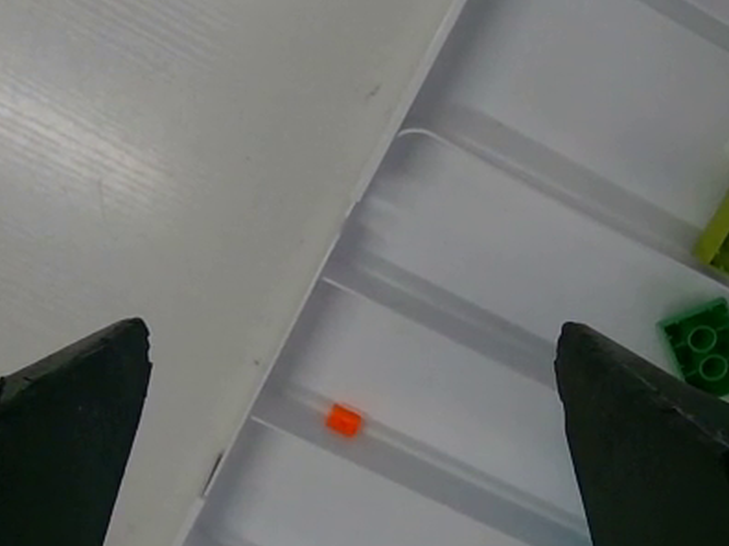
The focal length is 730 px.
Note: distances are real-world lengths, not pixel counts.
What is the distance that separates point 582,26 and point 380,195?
0.392ft

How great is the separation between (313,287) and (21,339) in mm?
161

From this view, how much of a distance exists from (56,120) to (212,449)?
190 millimetres

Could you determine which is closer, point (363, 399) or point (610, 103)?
point (610, 103)

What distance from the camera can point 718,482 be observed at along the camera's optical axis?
79 millimetres

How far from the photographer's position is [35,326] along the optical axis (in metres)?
0.38

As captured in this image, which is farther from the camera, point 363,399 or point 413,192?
point 363,399

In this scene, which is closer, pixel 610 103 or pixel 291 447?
pixel 610 103

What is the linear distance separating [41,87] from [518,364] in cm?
26.9

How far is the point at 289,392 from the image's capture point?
1.249 feet

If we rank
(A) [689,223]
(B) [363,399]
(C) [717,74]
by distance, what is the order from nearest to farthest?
(C) [717,74] < (A) [689,223] < (B) [363,399]

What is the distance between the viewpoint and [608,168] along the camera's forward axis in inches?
13.22

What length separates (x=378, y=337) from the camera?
0.37 meters

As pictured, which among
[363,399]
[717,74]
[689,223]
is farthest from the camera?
[363,399]

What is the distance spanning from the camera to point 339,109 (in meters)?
0.34

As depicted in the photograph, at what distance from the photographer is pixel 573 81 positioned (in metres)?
0.33

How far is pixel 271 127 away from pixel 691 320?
0.714ft

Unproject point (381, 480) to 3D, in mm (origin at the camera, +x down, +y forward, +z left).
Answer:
(112, 393, -10)

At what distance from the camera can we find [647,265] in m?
0.35

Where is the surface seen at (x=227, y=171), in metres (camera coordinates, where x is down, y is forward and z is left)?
(-0.049, 0.350, 0.066)

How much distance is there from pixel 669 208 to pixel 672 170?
18mm

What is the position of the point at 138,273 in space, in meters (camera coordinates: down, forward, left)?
(0.000, 0.370, 0.115)

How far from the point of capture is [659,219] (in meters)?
0.34
